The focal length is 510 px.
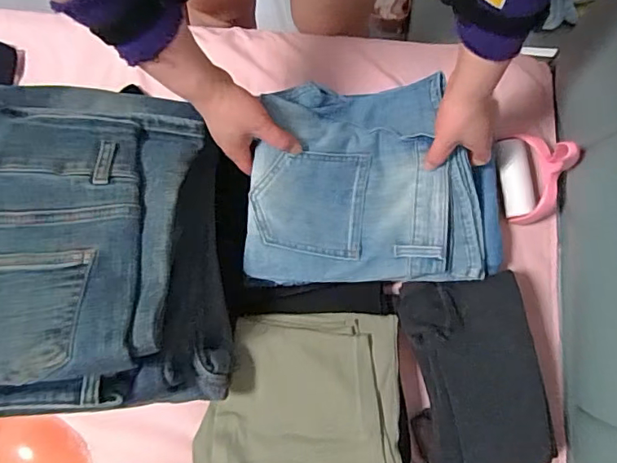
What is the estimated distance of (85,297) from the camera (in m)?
0.484

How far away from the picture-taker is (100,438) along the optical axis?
0.687 metres

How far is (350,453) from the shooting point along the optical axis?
562mm

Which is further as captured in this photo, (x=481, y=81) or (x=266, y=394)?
(x=266, y=394)

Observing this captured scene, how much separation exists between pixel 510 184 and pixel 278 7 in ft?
4.684

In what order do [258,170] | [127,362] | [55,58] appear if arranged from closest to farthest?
[127,362] < [258,170] < [55,58]

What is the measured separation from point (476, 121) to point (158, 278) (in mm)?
348

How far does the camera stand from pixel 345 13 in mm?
753

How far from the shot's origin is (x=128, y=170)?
0.535 meters

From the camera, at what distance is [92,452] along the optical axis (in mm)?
688

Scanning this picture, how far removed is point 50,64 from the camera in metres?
0.752

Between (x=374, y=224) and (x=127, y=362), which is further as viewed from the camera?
(x=374, y=224)

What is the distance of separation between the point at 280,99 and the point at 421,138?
16.5cm

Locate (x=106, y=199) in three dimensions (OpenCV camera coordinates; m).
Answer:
(-0.192, -0.034, 0.522)

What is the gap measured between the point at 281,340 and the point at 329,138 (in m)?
0.234

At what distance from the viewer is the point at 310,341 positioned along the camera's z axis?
0.597 m

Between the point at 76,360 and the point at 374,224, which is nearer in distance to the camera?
the point at 76,360

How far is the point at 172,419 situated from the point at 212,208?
27.1 centimetres

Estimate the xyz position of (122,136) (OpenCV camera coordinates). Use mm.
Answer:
(-193, -103, 560)

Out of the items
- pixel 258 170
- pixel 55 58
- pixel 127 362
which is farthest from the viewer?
pixel 55 58

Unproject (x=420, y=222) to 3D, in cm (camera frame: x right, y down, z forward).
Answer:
(13.2, -1.2, 58.4)

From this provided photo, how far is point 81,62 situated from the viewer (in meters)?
0.756

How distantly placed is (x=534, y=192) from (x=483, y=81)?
8.87 inches
